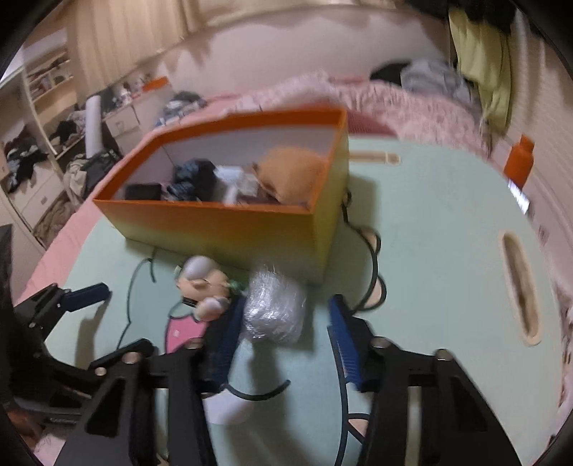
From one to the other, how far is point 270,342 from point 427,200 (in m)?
0.173

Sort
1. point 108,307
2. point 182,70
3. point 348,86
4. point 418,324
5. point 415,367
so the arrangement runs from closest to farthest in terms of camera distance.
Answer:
point 415,367 < point 418,324 < point 108,307 < point 348,86 < point 182,70

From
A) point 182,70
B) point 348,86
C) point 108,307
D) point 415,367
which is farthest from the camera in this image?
point 182,70

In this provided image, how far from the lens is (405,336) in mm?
109

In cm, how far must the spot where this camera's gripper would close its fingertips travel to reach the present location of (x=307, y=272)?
2.2

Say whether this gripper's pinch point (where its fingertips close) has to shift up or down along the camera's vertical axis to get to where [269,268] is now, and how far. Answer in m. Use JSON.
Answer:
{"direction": "up", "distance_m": 0.023}

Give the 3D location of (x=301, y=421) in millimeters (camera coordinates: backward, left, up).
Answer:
(-91, -8, -96)

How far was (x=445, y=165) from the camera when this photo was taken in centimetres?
19.2

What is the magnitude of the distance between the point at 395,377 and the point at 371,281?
8.4 cm

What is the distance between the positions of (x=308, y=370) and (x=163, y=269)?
148mm

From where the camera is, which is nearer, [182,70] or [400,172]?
[400,172]

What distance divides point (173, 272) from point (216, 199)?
0.077 metres

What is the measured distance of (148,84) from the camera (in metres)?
1.006

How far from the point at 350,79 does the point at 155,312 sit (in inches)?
52.39

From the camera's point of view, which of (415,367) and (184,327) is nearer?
(415,367)

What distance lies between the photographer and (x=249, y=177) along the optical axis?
6.11 inches

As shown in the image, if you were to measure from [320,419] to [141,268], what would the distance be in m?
0.198

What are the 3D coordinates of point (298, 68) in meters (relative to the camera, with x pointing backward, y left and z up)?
(-0.987, -0.069, 1.025)

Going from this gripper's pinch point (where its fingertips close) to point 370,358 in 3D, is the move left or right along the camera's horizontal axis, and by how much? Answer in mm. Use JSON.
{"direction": "right", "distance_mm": 30}

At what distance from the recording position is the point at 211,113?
1042mm

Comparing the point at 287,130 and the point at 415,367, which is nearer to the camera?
the point at 415,367

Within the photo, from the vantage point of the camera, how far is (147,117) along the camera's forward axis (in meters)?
1.080

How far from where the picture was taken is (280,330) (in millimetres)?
109

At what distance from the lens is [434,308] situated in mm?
113

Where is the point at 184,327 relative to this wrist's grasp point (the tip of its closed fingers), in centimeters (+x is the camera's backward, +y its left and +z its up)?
(-0.9, 7.4, -2.3)

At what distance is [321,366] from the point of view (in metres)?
0.110

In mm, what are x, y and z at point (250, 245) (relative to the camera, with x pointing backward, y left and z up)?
(-123, 21, 0)
